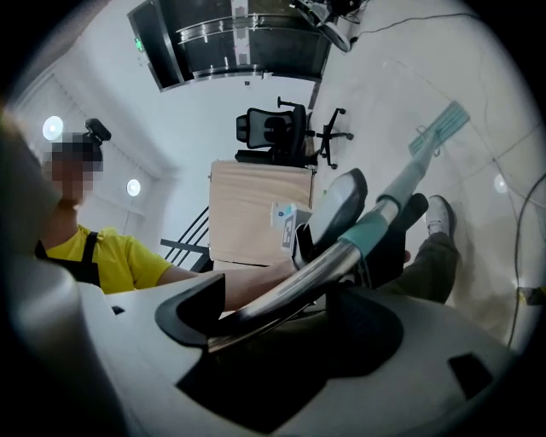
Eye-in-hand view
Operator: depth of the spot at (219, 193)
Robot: 2.11 m
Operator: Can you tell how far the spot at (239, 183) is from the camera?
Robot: 2.08 m
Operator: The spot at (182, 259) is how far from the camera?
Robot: 2.43 m
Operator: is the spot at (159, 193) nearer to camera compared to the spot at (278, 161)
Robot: no
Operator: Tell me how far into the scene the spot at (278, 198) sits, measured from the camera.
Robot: 2.12 m
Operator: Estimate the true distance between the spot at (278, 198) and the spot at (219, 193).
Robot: 1.02 m
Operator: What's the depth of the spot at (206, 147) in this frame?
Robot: 3.33 m
